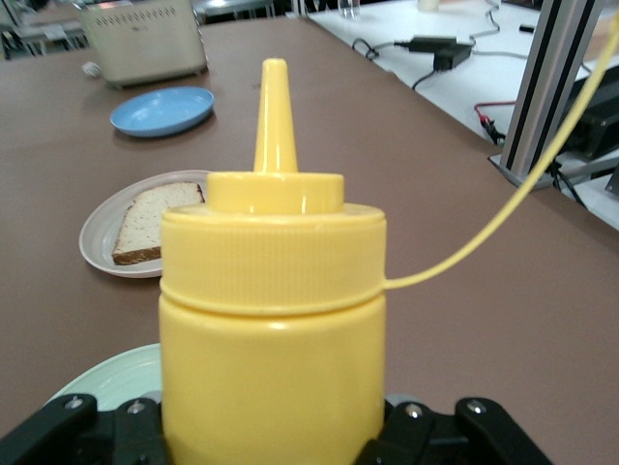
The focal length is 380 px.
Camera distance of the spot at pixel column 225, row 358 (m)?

0.075 meters

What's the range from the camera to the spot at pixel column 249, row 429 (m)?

0.076 meters

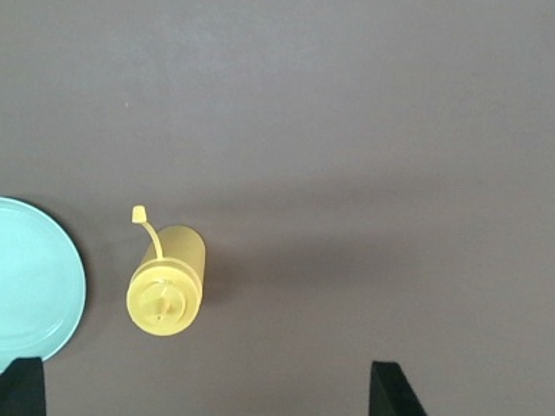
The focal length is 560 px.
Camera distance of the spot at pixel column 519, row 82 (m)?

0.626 meters

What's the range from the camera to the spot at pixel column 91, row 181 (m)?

0.604 meters

